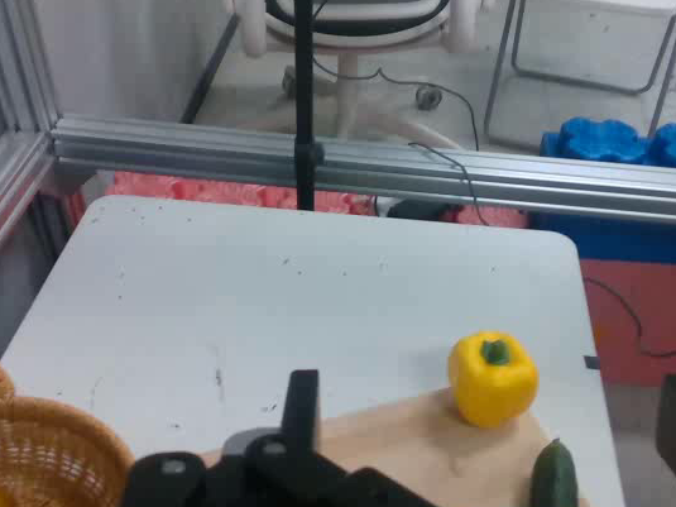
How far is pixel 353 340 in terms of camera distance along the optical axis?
0.697 metres

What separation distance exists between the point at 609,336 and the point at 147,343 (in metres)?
1.051

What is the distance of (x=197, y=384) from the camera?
659mm

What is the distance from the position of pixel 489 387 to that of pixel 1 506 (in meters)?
0.370

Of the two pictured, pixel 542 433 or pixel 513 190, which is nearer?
pixel 542 433

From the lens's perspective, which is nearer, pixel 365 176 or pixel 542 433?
pixel 542 433

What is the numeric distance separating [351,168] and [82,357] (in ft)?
1.360

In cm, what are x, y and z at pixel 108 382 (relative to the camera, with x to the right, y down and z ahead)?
(-19.7, 11.1, 66.5)

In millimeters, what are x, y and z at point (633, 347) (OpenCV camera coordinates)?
(580, 184, 1493)

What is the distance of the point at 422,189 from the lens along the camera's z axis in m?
0.969

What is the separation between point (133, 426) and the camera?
63.7cm

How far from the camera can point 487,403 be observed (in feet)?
1.968

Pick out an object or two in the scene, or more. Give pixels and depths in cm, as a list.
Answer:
- table (269,293): 74.2 cm

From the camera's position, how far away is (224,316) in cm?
71.9

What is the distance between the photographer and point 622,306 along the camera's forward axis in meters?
1.424

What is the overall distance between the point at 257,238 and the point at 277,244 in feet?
0.080

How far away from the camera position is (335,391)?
2.137ft
